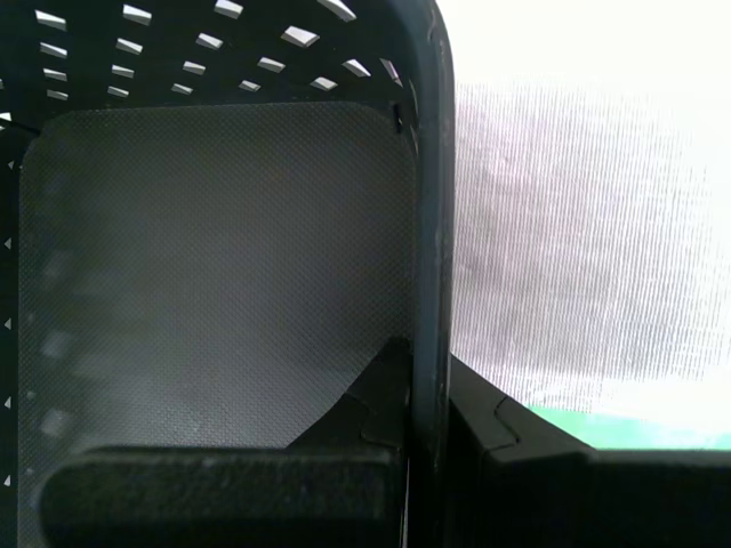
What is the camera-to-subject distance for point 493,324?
119mm

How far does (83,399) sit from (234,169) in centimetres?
9.8

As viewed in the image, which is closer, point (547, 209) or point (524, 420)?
point (524, 420)

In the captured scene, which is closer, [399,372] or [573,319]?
[399,372]

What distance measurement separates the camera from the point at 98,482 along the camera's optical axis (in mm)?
35

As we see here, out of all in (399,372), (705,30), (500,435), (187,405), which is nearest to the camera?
(500,435)

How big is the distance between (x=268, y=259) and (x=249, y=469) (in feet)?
0.339

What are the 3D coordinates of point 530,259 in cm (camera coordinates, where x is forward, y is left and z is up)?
(11.6, -4.2, 0.4)

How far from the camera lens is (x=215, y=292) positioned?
0.454 feet

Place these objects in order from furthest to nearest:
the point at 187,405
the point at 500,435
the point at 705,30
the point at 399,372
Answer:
1. the point at 187,405
2. the point at 705,30
3. the point at 399,372
4. the point at 500,435

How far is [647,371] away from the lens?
0.368 ft

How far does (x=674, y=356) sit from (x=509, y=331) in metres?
0.041

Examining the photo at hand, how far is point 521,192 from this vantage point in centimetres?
11.6

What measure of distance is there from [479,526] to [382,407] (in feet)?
0.070

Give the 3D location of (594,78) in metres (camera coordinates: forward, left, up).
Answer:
(0.111, -0.056, 0.050)

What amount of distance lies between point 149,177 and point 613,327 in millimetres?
144

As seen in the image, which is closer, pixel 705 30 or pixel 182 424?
pixel 705 30

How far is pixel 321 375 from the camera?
0.131 m

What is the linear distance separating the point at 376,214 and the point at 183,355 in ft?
0.256

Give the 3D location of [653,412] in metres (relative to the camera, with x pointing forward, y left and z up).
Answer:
(0.112, -0.072, -0.035)

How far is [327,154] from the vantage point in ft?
0.415

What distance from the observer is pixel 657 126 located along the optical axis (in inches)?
4.27

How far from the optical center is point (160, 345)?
0.474 ft
